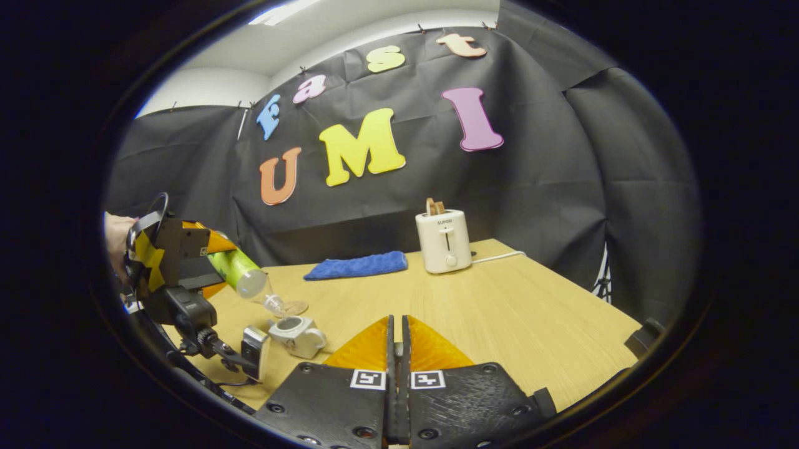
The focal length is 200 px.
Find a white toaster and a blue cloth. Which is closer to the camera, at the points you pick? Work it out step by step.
White toaster: pixel (444, 240), depth ~ 47.3 cm
Blue cloth: pixel (357, 265), depth ~ 65.3 cm
Depths: 47.3 < 65.3
Closer to the camera: white toaster
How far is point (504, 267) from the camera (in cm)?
43.1
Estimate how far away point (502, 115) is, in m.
0.528
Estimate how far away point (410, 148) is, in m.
0.686
